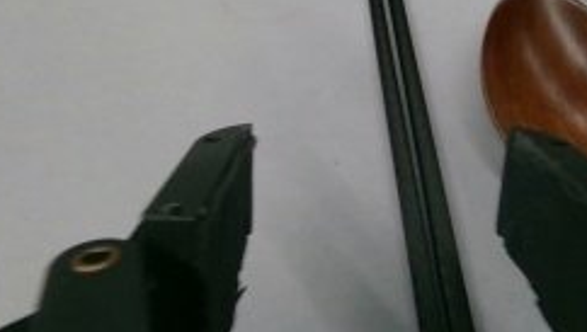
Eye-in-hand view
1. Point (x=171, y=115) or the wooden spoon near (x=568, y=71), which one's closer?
The wooden spoon near (x=568, y=71).
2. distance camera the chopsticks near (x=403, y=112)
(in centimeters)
15.1 centimeters.
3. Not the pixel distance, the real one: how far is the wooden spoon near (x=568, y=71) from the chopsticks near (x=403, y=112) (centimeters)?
4.5 centimeters.
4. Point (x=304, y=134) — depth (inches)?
6.1 inches.
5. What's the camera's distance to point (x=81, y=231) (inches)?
5.9 inches.
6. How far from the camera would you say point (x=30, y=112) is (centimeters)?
17.5 centimeters.
